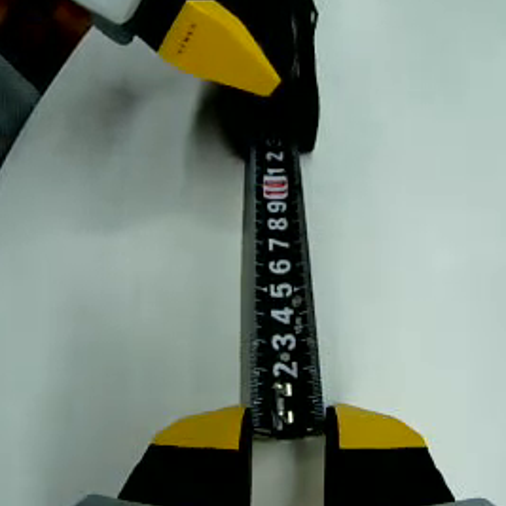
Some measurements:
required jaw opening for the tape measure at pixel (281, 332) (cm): 2.2
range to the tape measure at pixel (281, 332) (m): 0.123
